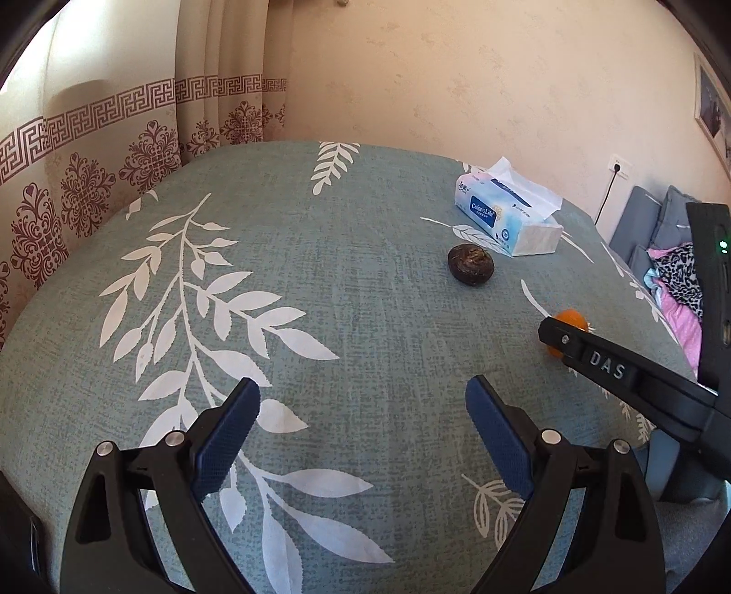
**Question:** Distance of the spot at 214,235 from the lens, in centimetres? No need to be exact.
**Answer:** 24 centimetres

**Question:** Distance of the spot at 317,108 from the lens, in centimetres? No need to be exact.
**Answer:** 84 centimetres

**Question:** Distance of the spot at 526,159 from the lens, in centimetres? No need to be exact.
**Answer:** 92 centimetres

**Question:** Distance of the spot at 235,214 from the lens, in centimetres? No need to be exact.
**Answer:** 27 centimetres

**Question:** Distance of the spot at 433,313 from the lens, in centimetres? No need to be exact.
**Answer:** 21 centimetres

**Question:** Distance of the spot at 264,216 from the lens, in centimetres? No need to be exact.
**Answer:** 27 centimetres

